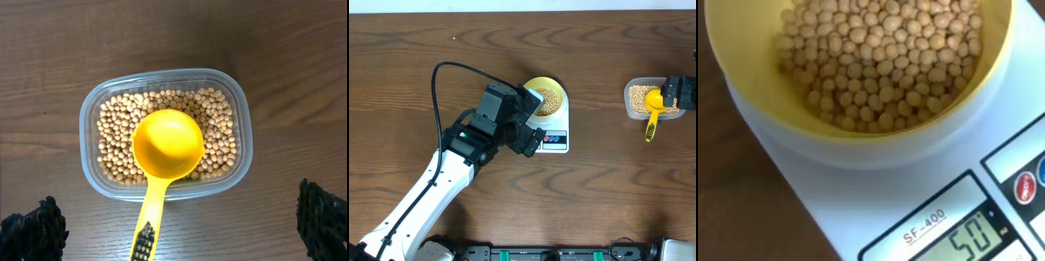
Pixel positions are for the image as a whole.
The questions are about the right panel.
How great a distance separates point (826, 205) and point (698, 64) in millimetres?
112

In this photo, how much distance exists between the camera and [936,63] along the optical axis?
0.717 ft

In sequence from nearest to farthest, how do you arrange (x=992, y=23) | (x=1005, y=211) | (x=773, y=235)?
(x=992, y=23), (x=1005, y=211), (x=773, y=235)

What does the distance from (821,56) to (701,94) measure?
0.293 feet

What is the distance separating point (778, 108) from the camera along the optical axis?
208mm

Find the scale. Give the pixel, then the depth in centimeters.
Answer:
(1035, 84), 23.9 centimeters

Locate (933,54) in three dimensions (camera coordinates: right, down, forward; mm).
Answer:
(28, -34, 219)

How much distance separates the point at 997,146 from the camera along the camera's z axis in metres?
0.237

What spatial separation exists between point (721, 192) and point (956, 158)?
0.122 metres

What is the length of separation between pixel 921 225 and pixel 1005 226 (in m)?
0.040

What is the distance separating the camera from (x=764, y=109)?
0.194 m

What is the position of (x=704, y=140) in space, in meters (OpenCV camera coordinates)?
(-0.083, 0.005, 0.283)

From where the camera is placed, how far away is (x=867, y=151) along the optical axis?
0.200m

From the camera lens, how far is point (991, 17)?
21.4 cm

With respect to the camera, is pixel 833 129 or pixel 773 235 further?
pixel 773 235

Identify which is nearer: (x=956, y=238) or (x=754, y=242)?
(x=956, y=238)

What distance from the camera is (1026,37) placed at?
0.245m

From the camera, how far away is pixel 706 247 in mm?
270
